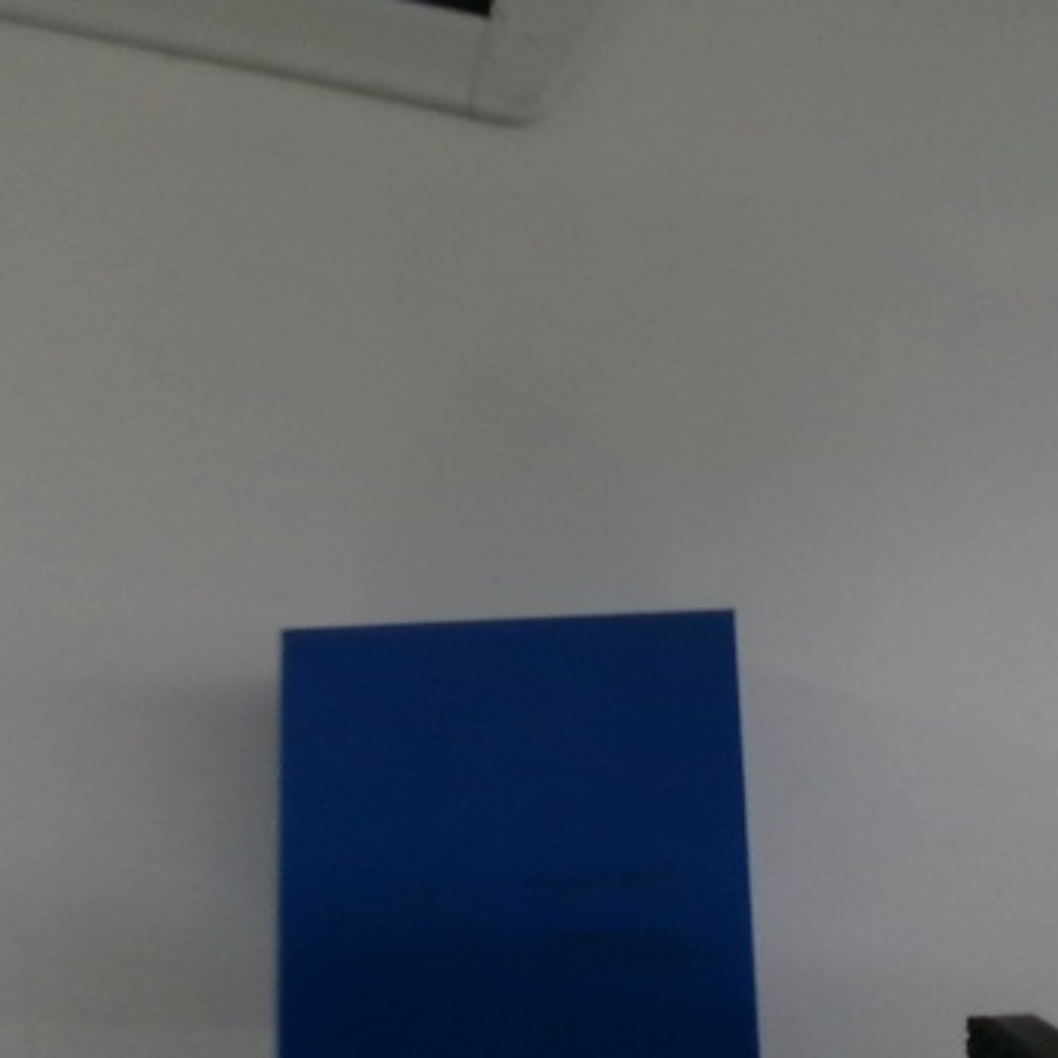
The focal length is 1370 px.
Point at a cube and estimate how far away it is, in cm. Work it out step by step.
Pixel: (515, 846)
Edges: (280, 865), (745, 846)
Span in pixels = √((745 - 280)² + (865 - 846)²) = 465 px
Physical span ≈ 4.8 cm
Depth = focal length · physical span / span in pixels = 1370 · 4.8 / 465 = 14.1 cm
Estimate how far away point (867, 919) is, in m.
0.18
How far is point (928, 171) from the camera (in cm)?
20.0
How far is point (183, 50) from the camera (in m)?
0.20
